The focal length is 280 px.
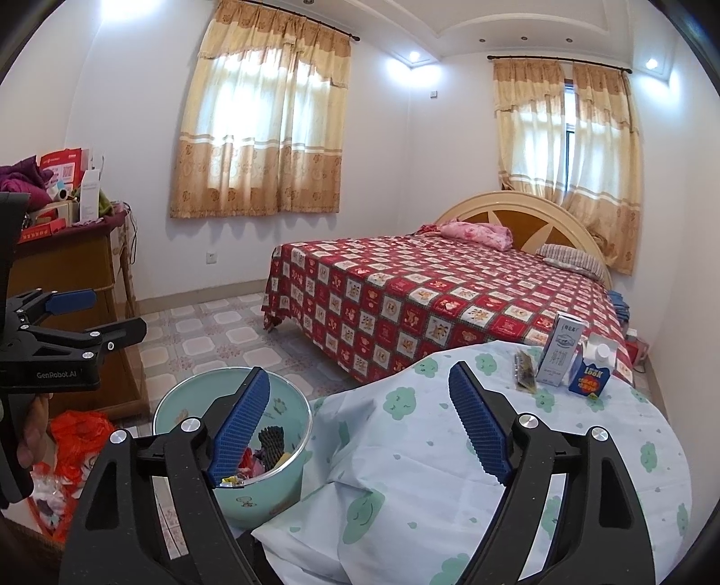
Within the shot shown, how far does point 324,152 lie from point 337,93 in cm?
64.1

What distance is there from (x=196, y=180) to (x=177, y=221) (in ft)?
1.099

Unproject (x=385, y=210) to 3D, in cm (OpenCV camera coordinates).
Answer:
(34.3, -97.4, 307.0)

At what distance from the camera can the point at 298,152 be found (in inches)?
83.01

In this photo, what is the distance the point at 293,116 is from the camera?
191.6 centimetres

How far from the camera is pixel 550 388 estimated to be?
1.284 feet

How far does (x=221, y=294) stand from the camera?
212.7cm

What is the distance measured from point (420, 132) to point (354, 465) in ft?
11.145

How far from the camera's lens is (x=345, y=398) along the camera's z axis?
477mm

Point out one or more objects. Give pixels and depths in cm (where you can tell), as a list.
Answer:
- dark flat wrapper (524,373): 41.1 cm
- red bag (76,441)
- white milk carton (560,355): 38.6 cm
- table (450,472): 24.7 cm
- blue carton (589,375)

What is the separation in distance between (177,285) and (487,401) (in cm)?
227.8

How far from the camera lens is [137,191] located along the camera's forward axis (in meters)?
1.390

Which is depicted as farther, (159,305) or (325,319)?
(159,305)

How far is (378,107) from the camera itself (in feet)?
8.363

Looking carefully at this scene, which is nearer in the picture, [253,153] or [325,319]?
[325,319]

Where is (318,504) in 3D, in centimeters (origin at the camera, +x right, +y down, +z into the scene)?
(-4.2, 23.2, 24.3)

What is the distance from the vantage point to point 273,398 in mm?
414

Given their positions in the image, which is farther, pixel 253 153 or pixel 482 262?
pixel 253 153
